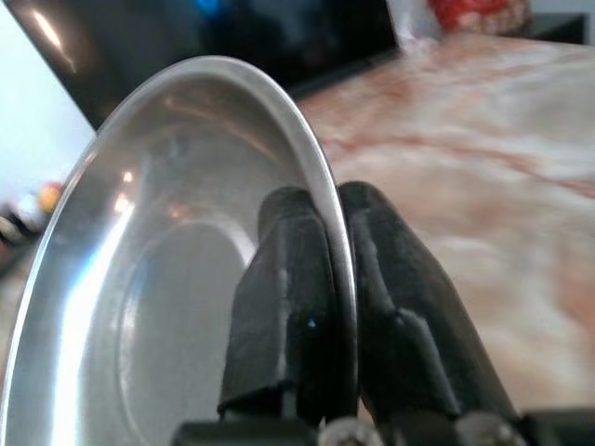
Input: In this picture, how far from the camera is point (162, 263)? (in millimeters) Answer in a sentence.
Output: In this image, the depth of point (162, 263) is roughly 169 mm.
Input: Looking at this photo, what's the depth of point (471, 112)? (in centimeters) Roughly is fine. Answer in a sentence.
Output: Relative to the camera, point (471, 112) sits at a depth of 44 cm.
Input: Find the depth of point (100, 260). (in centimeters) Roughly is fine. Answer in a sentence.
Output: Looking through the camera, point (100, 260) is about 19 cm away.
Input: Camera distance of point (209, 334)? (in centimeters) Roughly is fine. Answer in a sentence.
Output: Point (209, 334) is at a depth of 13 cm.
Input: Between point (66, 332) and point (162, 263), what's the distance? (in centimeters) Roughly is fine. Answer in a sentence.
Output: Going straight from point (66, 332) to point (162, 263) covers 6 cm.
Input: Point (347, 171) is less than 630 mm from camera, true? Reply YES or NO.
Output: YES
